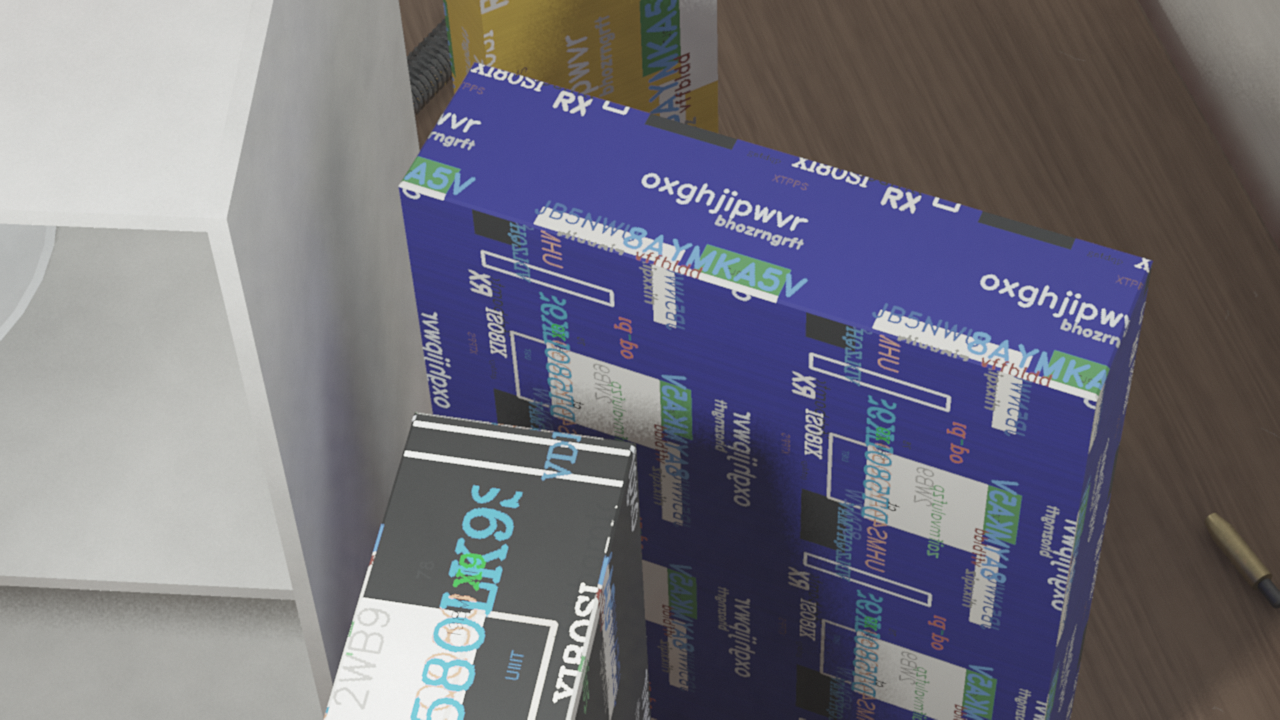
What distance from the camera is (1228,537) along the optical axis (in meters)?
1.019

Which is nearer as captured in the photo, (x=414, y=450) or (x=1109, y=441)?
(x=414, y=450)

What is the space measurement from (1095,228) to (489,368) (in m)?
0.357

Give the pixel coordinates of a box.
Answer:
(789, 399)

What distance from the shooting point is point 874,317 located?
759 millimetres

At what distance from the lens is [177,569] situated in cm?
82.6

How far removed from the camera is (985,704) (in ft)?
2.887

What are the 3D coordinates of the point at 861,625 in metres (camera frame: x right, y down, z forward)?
(0.068, 0.082, 0.874)

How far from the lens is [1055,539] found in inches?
31.36

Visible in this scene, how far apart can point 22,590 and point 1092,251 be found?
0.443 metres

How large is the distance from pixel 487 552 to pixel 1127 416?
1.442 ft

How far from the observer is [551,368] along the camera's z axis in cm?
83.3

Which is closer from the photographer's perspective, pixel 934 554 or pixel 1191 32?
pixel 934 554

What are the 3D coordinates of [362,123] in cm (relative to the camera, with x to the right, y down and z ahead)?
(-8.5, -7.3, 87.1)

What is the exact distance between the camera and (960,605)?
842 mm

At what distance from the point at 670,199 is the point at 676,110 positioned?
30.1cm

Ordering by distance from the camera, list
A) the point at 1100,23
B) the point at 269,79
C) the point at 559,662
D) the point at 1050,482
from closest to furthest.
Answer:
the point at 559,662, the point at 269,79, the point at 1050,482, the point at 1100,23

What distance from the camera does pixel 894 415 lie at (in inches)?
30.79
